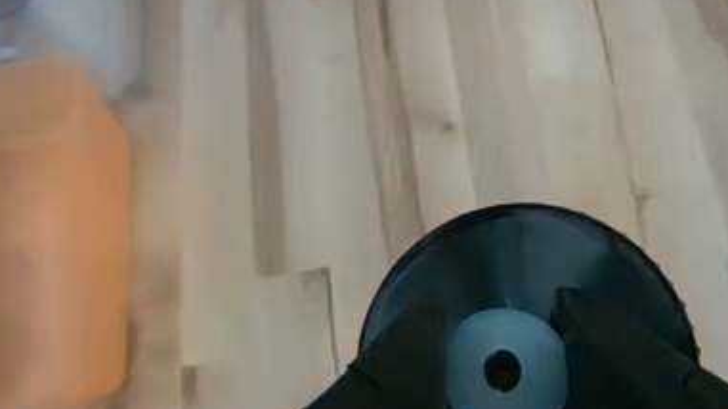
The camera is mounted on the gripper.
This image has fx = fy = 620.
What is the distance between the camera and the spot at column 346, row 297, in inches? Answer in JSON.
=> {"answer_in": 13.8}
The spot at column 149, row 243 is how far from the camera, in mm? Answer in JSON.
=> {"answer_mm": 386}
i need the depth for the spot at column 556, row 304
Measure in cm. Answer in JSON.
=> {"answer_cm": 10.0}
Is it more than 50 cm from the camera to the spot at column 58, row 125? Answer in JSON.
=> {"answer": false}
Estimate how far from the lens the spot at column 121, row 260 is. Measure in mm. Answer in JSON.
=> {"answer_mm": 374}
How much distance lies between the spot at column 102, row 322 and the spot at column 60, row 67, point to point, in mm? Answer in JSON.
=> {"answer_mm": 140}
